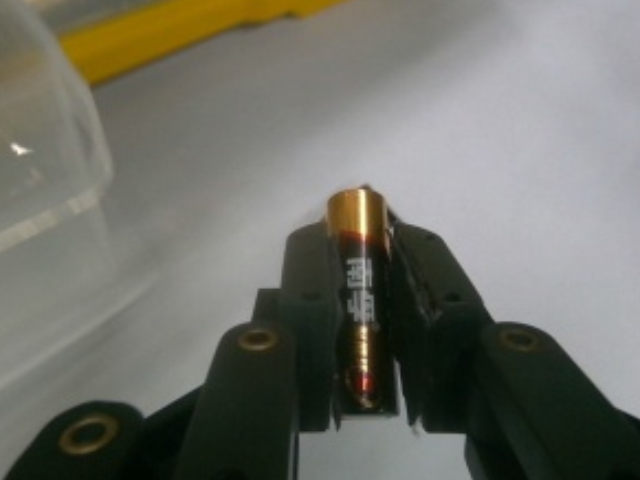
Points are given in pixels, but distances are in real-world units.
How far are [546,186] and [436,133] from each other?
0.187 feet

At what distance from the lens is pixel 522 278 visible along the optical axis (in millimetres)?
196

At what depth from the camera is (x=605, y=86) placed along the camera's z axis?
0.866 ft

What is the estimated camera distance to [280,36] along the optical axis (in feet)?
0.728

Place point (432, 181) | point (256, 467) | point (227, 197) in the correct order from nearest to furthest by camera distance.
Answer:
point (256, 467), point (227, 197), point (432, 181)

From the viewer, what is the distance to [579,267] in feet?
0.676

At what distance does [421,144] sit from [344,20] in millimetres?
78

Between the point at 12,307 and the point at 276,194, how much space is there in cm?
9.5

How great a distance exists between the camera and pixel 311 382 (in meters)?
0.076

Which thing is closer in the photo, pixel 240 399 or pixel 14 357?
pixel 240 399

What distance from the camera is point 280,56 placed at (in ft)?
0.711

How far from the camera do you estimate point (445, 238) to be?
196mm

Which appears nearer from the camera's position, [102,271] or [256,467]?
[256,467]

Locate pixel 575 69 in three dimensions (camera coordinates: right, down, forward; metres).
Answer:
(0.142, -0.095, 0.265)

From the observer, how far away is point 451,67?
0.795 ft

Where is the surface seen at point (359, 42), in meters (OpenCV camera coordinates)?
(0.019, -0.097, 0.233)

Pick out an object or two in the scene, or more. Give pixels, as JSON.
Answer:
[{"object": "AA battery", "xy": [357, 260]}]

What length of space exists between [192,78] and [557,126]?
0.587ft
